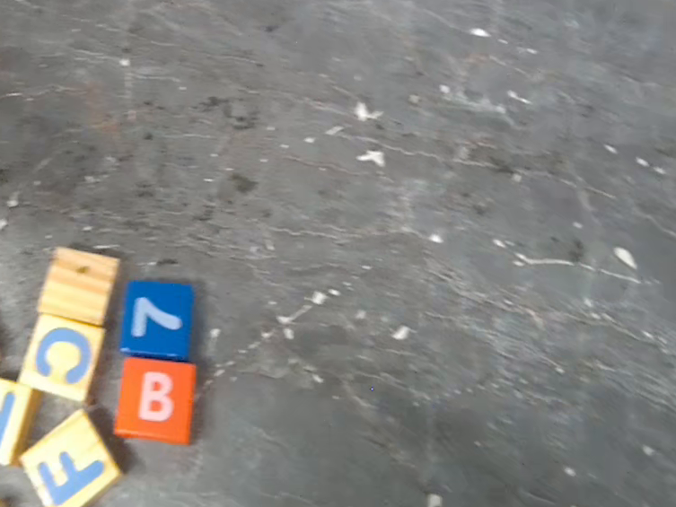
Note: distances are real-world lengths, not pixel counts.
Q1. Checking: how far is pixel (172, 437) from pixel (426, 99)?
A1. 19.6 centimetres

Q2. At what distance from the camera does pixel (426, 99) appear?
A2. 31.9 centimetres

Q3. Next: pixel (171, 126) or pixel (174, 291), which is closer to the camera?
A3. pixel (174, 291)

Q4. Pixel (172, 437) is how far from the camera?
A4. 23.2 centimetres

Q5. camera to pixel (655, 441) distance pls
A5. 27.9 centimetres

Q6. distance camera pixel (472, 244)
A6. 29.6 centimetres

